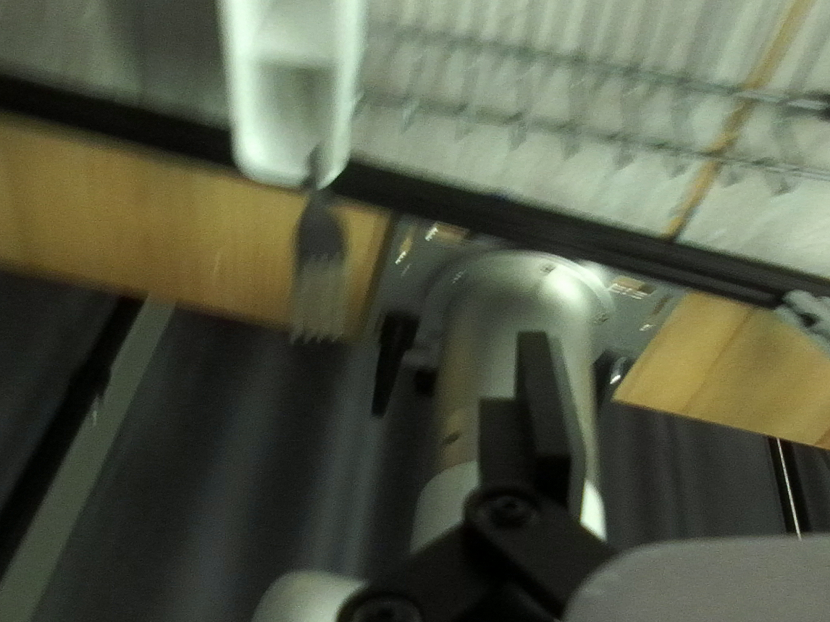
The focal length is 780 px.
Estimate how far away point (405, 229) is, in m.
0.480
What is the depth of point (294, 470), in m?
0.733
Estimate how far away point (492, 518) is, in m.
0.104
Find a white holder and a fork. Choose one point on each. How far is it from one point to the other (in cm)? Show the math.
White holder: at (290, 80), depth ≈ 32.5 cm
Fork: at (319, 265), depth ≈ 50.8 cm
Gap in the image plane ≈ 5.7 cm
Depth gap = 50.8 - 32.5 = 18.3 cm
Straight-line distance = √(gap in the image plane² + depth gap²) = √(5.7² + 18.3²) = 19.2 cm
